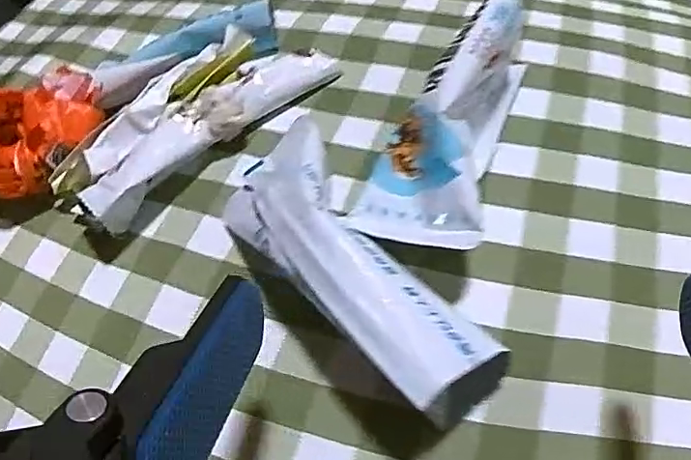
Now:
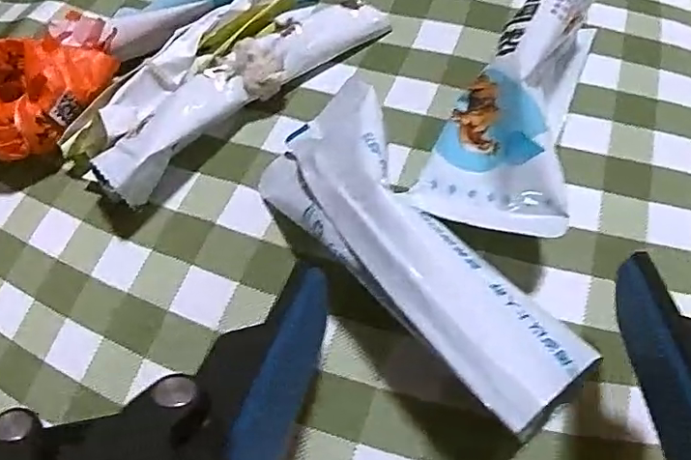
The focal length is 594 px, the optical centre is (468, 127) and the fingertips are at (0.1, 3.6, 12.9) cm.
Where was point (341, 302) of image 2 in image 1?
[288, 312]
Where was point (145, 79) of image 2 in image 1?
[123, 125]
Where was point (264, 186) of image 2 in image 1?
[226, 215]
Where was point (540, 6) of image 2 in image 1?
[461, 47]
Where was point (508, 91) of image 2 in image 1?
[429, 123]
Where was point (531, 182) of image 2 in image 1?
[450, 202]
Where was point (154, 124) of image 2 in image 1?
[130, 163]
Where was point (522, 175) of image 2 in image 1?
[443, 197]
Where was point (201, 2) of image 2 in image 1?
[172, 55]
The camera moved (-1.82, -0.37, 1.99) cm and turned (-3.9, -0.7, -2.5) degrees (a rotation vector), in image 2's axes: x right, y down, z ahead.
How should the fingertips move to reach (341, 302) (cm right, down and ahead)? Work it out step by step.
Same point in image 1: (288, 312)
Lens distortion: too large to triangulate
Depth ≈ 13.5 cm
Right of the camera ≈ -3.0 cm
Down from the camera ≈ 4.2 cm
Offset = (right, down, depth) - fingertips = (-3.0, 4.2, 13.5) - (0.1, 3.6, 12.9) = (-3.1, 0.6, 0.6) cm
If I closed now, would that point be between the fingertips? maybe
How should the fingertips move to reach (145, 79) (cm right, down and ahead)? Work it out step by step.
Same point in image 1: (123, 125)
Lens distortion: too large to triangulate
Depth ≈ 16.3 cm
Right of the camera ≈ -10.0 cm
Down from the camera ≈ -1.5 cm
Offset = (right, down, depth) - fingertips = (-10.0, -1.5, 16.3) - (0.1, 3.6, 12.9) = (-10.1, -5.1, 3.4) cm
If I closed now, would that point be between the fingertips? no
